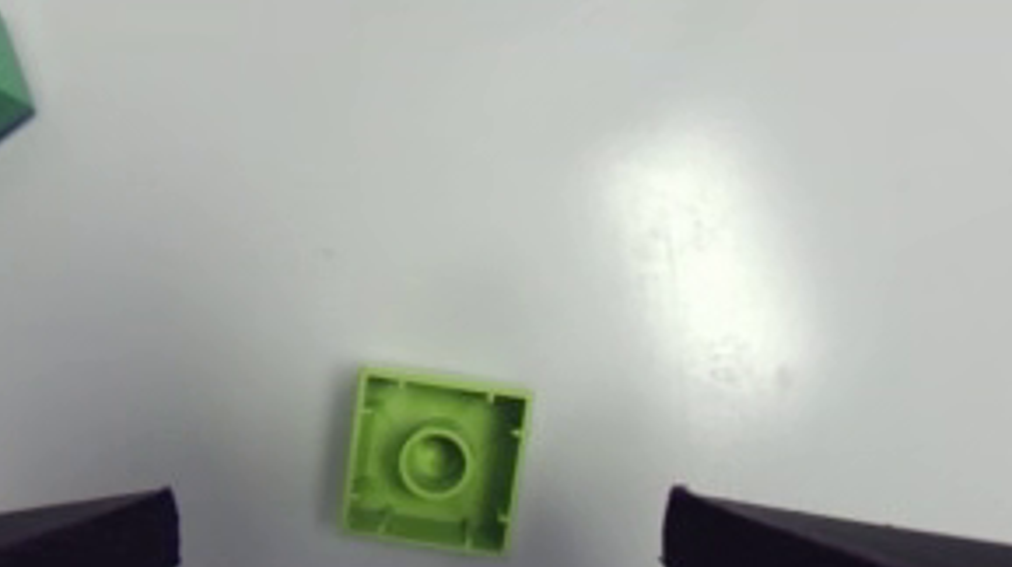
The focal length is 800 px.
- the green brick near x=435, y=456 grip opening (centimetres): 3.3
